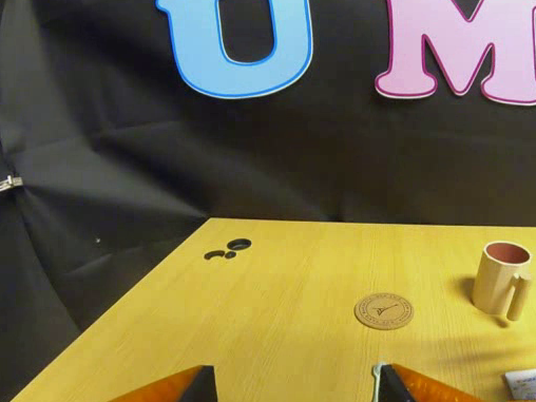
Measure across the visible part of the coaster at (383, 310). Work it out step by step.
Actual span: about 9.0 cm
Edges: (353, 311), (413, 311)
Span in pixels = 413 - 353 = 60 px
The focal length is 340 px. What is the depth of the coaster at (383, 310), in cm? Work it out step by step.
Depth = focal length * actual span / span in pixels = 340 * 9.0 / 60 = 51.0 cm
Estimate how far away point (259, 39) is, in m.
0.56
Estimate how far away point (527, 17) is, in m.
0.43
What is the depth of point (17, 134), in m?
0.56
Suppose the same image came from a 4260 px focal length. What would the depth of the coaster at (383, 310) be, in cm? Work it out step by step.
Depth = focal length * actual span / span in pixels = 4260 * 9.0 / 60 = 639.0 cm
